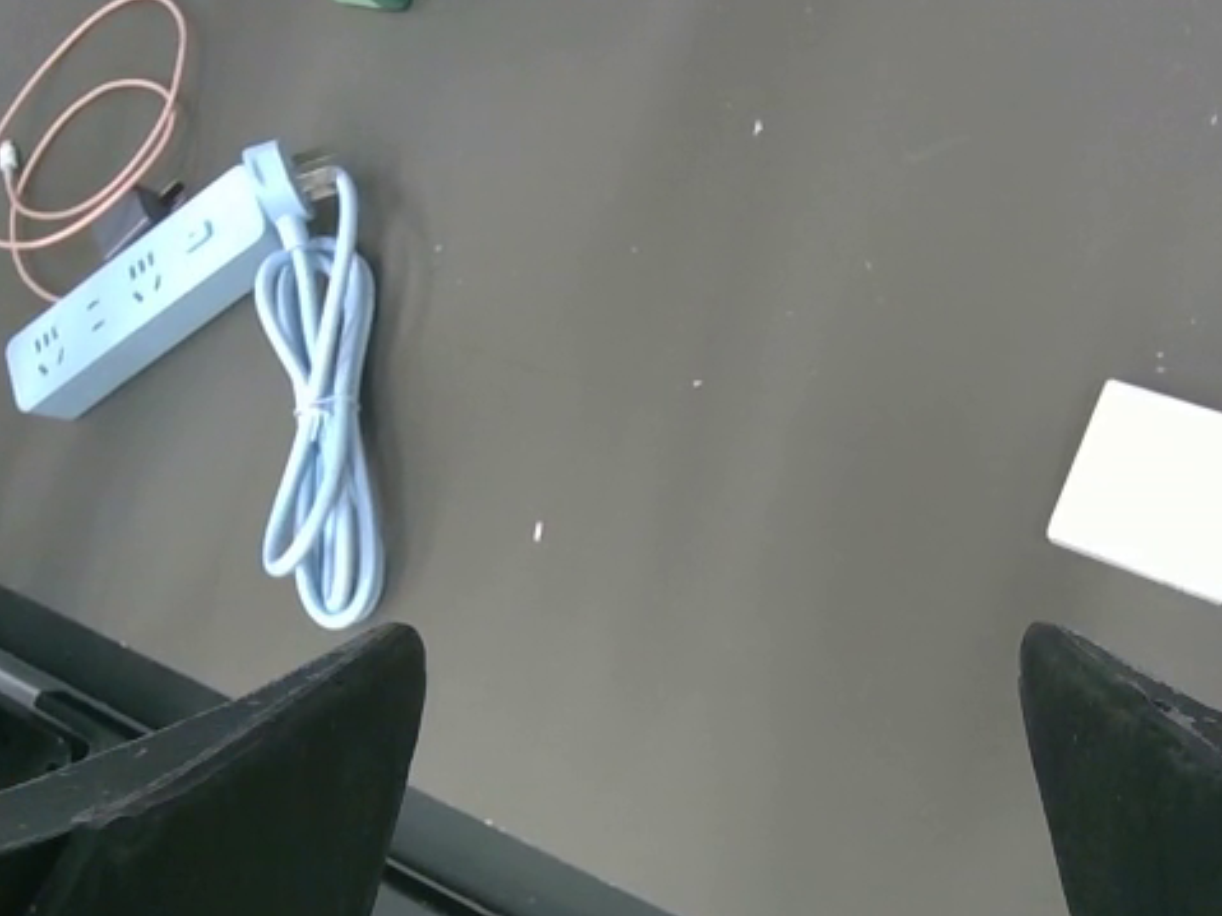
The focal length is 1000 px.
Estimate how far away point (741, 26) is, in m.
0.410
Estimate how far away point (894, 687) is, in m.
0.351
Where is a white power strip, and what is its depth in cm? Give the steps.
Location: (192, 266)
Opposite edges: (111, 261), (174, 345)
Apparent size = √((174 - 111)² + (345 - 261)²) = 105 px
Physical size ≈ 4.9 cm
Distance = focal length × physical size / apparent size = 1000 × 4.9 / 105 = 46.7 cm
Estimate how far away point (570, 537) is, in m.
0.405
